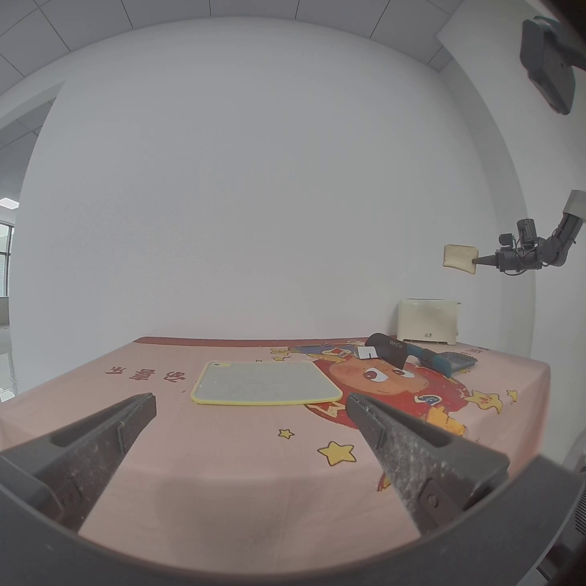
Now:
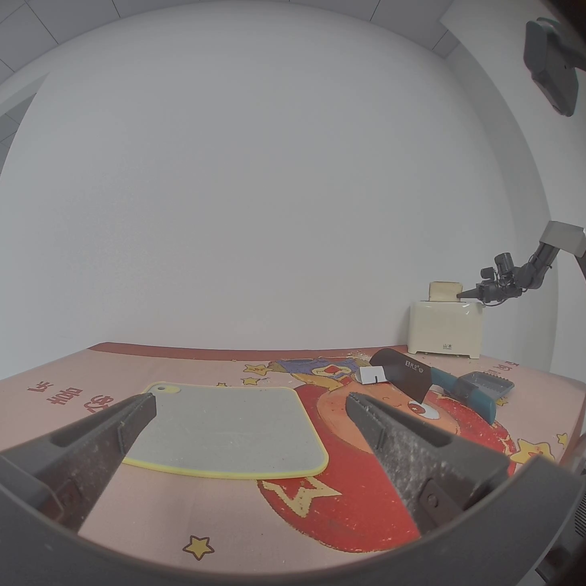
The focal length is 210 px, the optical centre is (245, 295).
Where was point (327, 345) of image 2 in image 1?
[331, 335]
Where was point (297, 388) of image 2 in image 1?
[314, 361]
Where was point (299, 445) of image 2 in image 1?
[323, 388]
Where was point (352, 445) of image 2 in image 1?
[356, 388]
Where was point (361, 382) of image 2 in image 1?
[358, 357]
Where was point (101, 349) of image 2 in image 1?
[145, 342]
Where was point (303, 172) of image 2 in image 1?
[311, 193]
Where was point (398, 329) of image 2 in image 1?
[389, 323]
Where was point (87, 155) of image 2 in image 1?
[119, 170]
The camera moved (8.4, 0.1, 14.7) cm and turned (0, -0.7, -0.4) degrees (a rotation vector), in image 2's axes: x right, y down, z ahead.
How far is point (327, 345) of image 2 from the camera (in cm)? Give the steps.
In image 1: (331, 335)
Lens distortion: small
Corrected for the turn = (331, 335) rotated by (0, 0.7, 0.4) degrees = (334, 336)
Parallax in y = 336 - 345 = -9 px, too small to triangulate
Depth by eye ~ 62.4 cm
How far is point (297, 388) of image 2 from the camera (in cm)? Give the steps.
In image 1: (314, 361)
Lens distortion: too large to triangulate
Depth by eye ~ 35.8 cm
